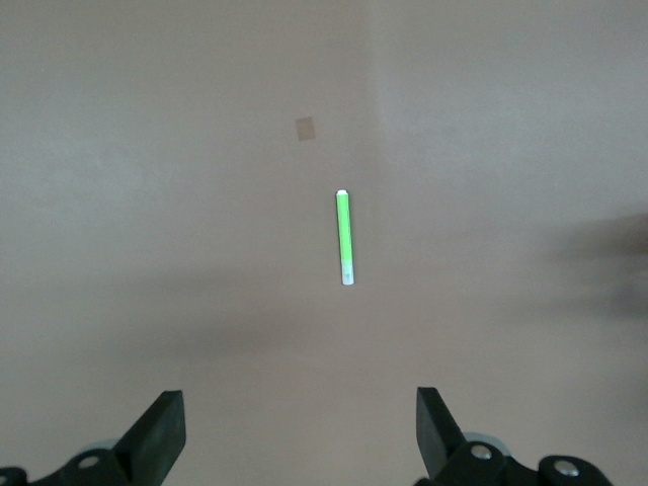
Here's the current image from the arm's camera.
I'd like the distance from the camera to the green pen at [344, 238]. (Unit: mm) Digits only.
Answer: 552
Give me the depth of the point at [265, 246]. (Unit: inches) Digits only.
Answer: 22.1
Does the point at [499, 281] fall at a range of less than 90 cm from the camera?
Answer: yes
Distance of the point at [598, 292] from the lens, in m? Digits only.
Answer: 0.556
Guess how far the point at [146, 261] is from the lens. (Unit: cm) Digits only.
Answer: 56.7
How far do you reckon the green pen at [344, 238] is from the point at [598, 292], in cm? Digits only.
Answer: 37.2
